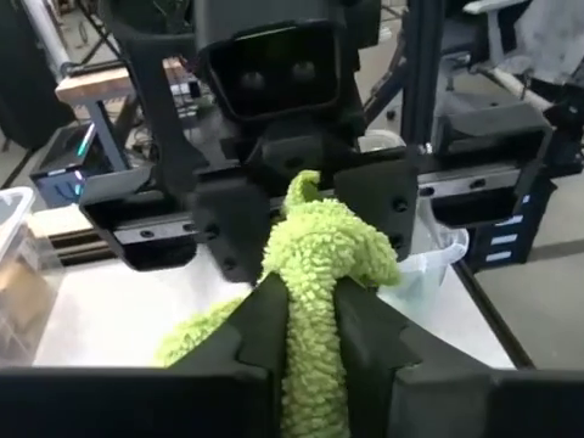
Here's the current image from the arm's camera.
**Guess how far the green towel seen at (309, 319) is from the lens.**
0.086 metres

